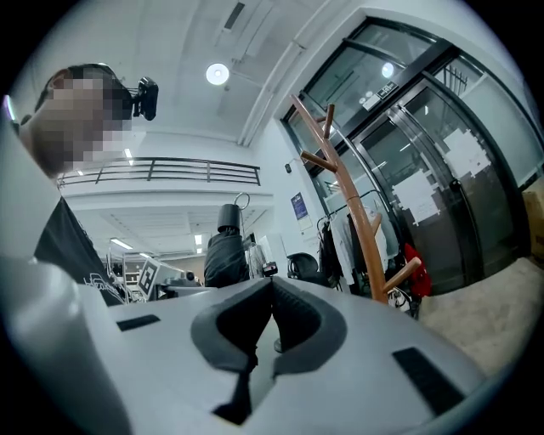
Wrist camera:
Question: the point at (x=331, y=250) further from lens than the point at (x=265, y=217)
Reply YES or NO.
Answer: NO.

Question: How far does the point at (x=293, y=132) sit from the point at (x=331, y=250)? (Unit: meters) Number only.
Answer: 2.73

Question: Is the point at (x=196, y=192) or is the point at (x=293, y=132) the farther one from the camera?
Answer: point at (x=293, y=132)

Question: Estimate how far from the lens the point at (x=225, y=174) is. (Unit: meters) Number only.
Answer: 2.69

